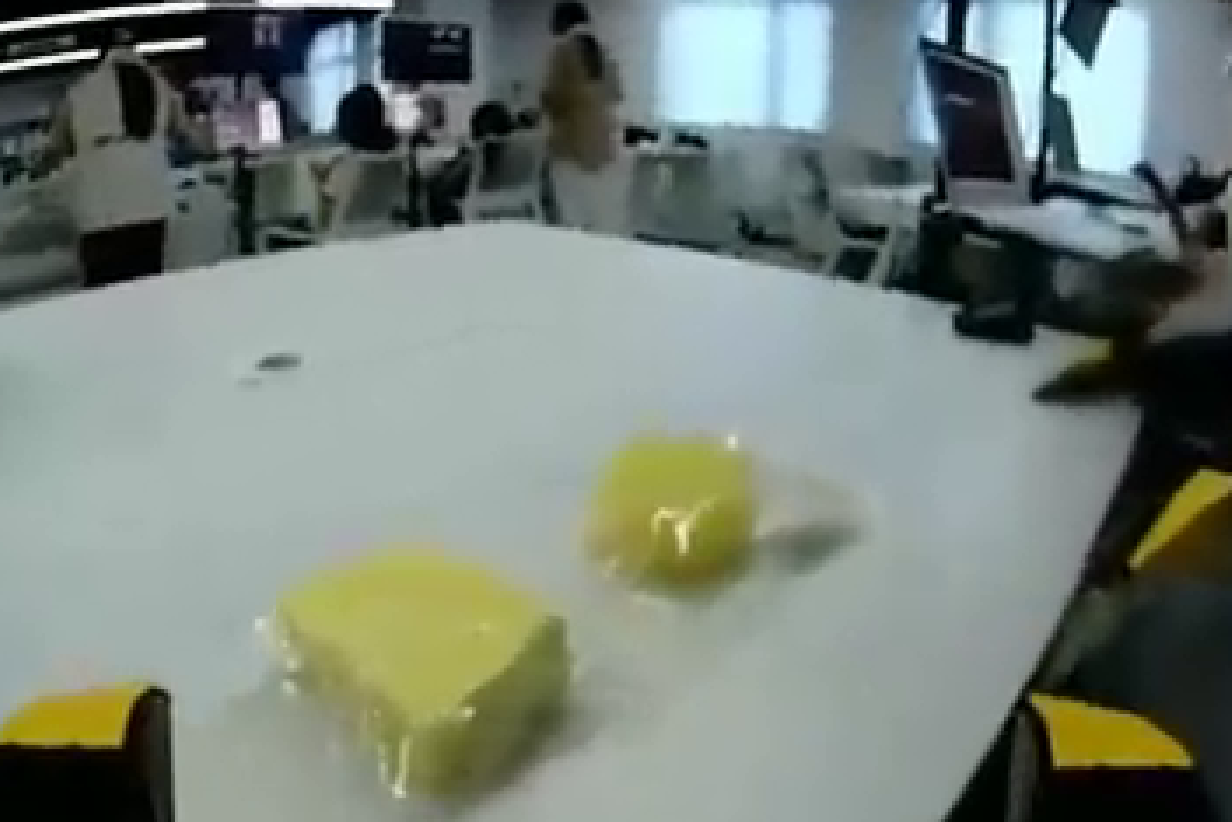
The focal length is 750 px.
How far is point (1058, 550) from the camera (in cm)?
34.0
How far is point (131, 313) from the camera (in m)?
0.786
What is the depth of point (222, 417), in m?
0.500
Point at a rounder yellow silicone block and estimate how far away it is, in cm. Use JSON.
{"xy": [673, 505], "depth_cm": 32.9}
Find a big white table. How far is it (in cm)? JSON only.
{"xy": [138, 494], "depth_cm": 38.5}
